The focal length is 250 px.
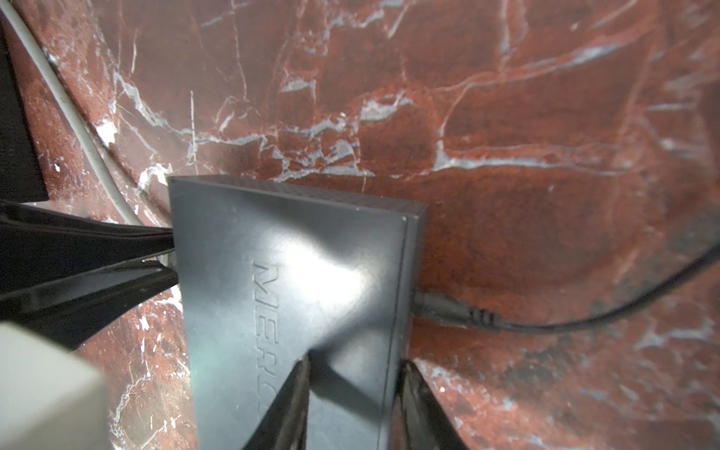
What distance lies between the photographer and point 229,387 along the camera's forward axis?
0.376 ft

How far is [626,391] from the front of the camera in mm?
78

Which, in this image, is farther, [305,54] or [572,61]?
[305,54]

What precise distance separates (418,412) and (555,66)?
9.5 centimetres

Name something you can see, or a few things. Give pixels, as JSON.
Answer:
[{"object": "black power cable", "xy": [448, 309]}]

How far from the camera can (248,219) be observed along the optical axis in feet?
0.293

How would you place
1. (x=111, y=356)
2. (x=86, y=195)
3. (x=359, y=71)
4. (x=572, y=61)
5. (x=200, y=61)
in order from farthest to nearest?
1. (x=111, y=356)
2. (x=86, y=195)
3. (x=200, y=61)
4. (x=359, y=71)
5. (x=572, y=61)

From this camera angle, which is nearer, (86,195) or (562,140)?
(562,140)

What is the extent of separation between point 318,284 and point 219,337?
0.060 meters

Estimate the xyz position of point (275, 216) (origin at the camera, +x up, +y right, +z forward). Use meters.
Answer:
(0.003, -0.025, 0.084)

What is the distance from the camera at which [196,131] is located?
126 mm

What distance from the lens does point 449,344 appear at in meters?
0.097

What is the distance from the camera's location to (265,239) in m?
0.088

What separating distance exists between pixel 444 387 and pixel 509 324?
3.7cm

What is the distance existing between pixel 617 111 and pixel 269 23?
116mm

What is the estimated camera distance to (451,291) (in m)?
0.093

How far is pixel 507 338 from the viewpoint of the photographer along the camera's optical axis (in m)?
0.089

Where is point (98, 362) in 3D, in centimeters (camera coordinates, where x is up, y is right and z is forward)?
(-11.8, -23.5, 23.6)
